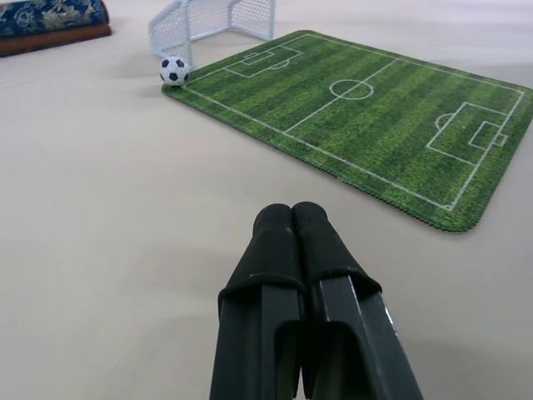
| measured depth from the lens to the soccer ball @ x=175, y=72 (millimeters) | 255 |
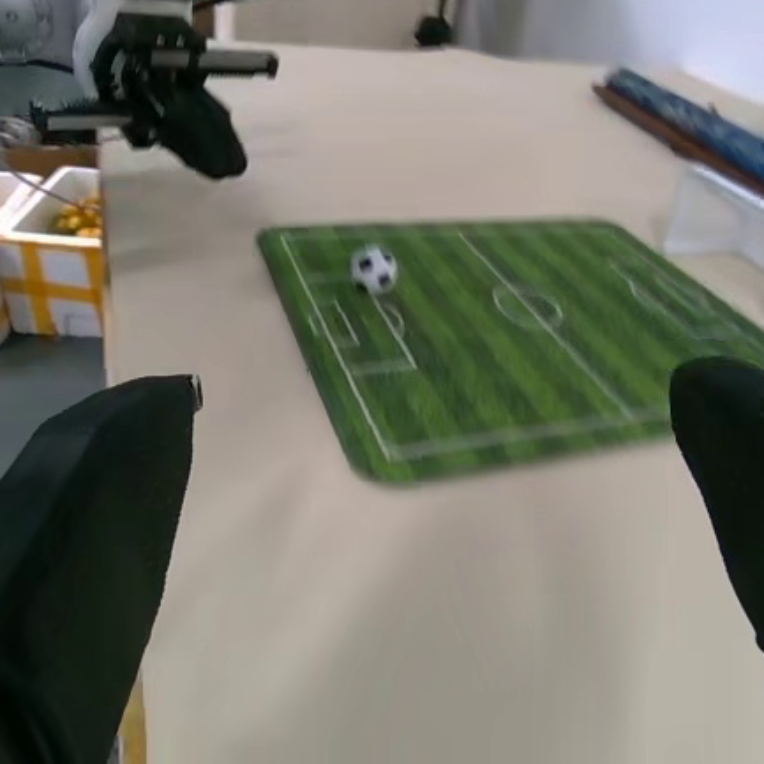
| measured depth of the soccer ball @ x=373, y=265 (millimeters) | 334 |
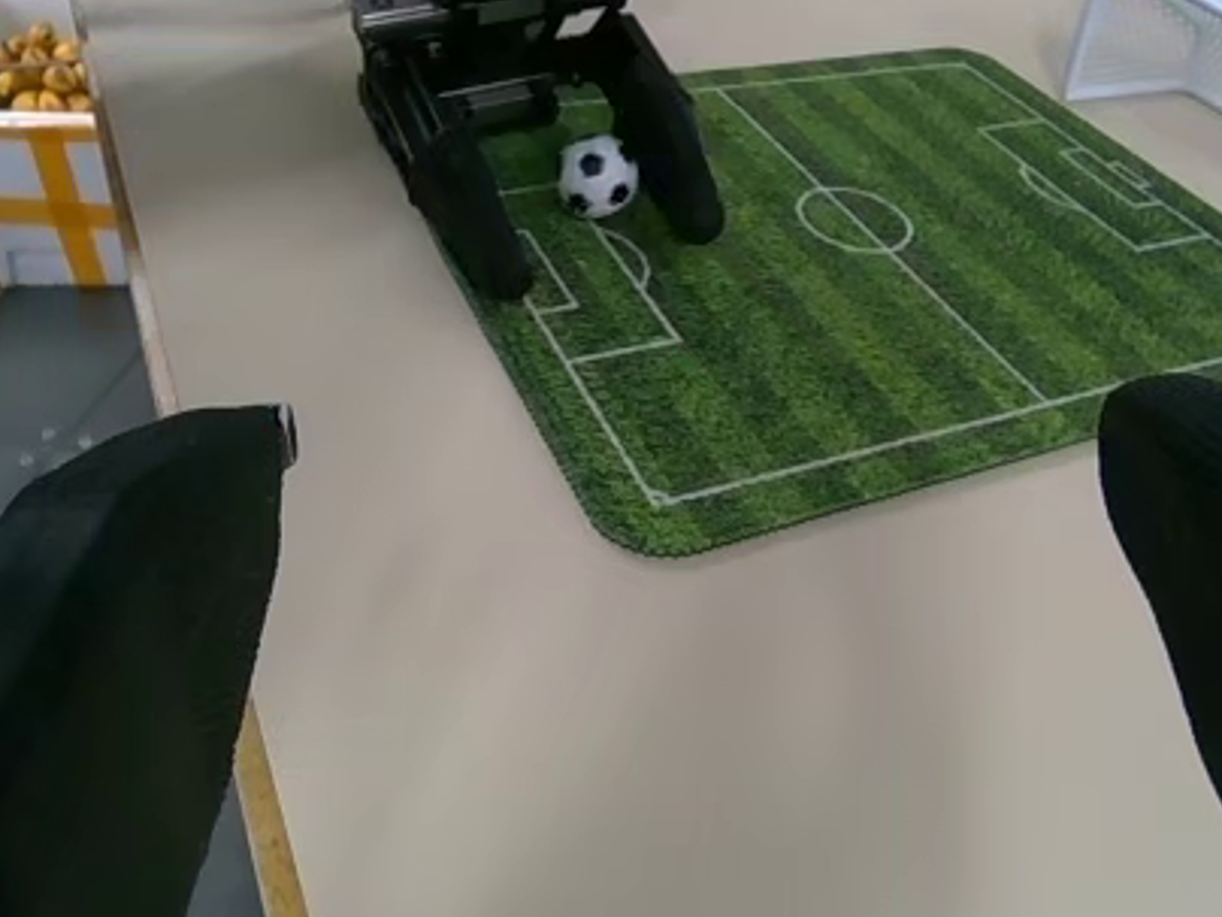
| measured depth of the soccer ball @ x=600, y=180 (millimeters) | 326 |
